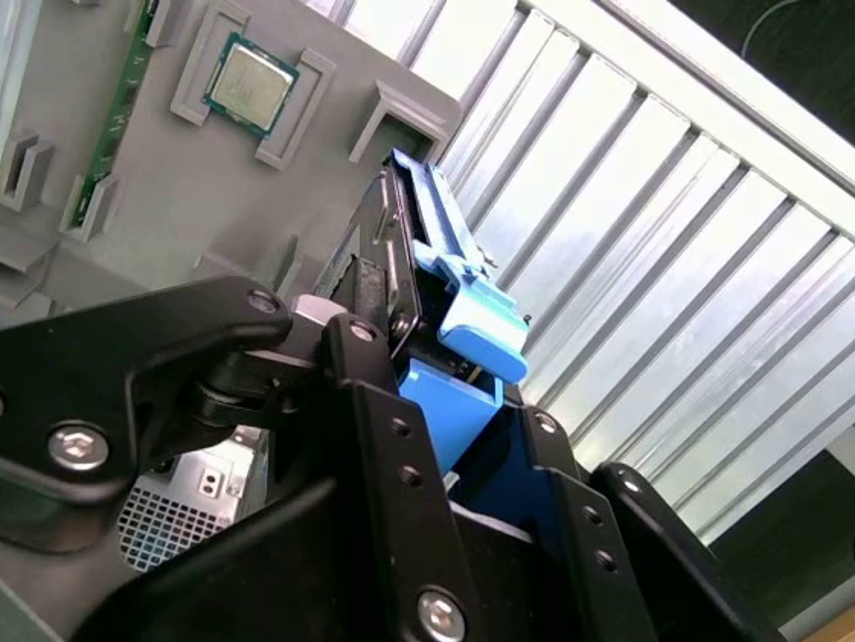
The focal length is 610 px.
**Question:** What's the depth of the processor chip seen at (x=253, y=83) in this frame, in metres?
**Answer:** About 0.298 m from the camera.

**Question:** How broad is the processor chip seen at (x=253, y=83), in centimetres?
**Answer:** About 3.5 cm, judging by the image.

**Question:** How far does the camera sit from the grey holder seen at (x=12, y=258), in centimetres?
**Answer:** Around 31.8 cm.

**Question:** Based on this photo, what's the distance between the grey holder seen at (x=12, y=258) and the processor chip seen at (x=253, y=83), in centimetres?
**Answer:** Approximately 15.8 cm.

